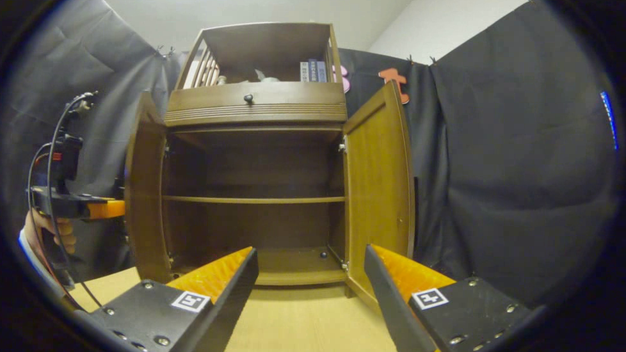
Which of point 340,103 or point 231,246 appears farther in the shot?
point 231,246

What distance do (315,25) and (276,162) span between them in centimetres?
73.0

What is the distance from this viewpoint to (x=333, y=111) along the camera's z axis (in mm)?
565

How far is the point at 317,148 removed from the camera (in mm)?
865

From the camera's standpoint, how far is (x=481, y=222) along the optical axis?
84.5cm

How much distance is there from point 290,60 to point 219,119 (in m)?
0.664

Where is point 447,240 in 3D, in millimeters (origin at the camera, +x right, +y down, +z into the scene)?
(885, 501, 1079)

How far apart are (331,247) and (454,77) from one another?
145.1cm

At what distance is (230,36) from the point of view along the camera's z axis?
0.680 m

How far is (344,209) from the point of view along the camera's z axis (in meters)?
0.593

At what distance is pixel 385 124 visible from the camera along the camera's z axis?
0.342 meters

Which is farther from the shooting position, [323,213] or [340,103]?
[323,213]

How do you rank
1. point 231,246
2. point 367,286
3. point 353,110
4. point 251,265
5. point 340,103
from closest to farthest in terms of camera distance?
1. point 251,265
2. point 367,286
3. point 340,103
4. point 231,246
5. point 353,110

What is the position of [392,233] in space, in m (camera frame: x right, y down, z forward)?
(0.137, 0.116, 0.326)

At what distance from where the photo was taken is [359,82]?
110.7 centimetres

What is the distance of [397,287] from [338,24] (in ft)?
9.380

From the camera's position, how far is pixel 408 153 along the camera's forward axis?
0.286 m

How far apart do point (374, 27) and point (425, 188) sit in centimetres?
243.3

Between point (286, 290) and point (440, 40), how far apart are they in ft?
7.213

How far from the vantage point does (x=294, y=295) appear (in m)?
0.535

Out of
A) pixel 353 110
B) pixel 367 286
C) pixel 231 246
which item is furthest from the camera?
pixel 353 110

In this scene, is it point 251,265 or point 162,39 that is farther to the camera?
point 162,39

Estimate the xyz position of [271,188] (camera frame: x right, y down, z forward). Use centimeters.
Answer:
(-17.7, 6.1, 85.5)
